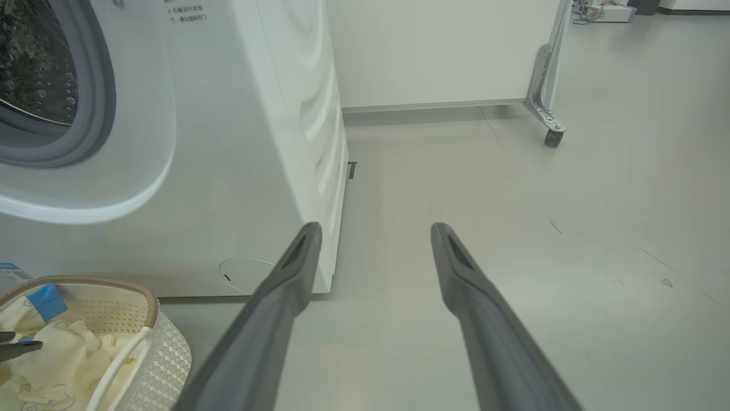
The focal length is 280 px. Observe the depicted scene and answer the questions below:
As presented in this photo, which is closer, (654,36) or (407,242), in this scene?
(407,242)

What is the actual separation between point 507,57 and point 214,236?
0.87 meters

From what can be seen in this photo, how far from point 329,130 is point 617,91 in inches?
48.60

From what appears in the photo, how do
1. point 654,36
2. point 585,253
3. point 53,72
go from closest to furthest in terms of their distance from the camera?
point 53,72, point 585,253, point 654,36

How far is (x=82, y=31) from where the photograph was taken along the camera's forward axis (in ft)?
0.74

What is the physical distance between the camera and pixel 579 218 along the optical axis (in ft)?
1.98

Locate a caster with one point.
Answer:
[550, 137]

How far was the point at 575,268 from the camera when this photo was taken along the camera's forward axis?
0.52m

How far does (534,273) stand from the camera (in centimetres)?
51.7

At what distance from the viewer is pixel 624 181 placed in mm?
680

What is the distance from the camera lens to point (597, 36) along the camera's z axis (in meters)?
1.68

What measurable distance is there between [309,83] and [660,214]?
0.78 meters

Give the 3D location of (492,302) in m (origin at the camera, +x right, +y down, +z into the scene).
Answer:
(0.036, 0.021, 0.077)

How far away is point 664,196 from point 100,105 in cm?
103.8

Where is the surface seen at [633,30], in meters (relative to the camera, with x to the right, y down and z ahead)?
(1.822, -1.315, 1.775)

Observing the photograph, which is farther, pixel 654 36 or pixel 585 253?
pixel 654 36

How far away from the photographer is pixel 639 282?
483 mm

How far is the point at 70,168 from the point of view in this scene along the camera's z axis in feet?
1.06

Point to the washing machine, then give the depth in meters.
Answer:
(240, 143), 0.281 meters
